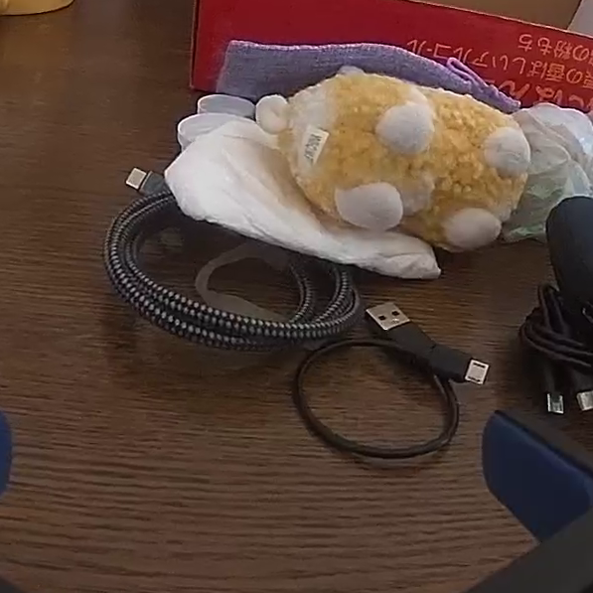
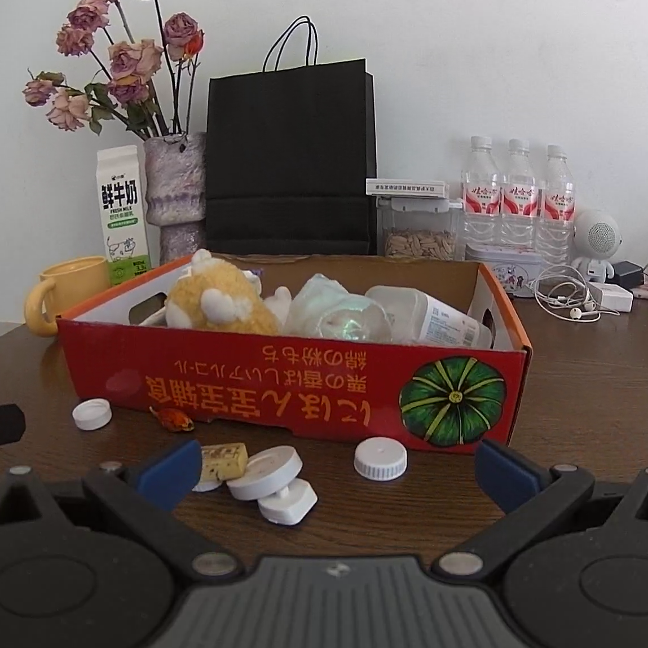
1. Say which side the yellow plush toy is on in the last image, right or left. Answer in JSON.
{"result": "left"}
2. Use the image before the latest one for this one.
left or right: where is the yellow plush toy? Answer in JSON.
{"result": "right"}
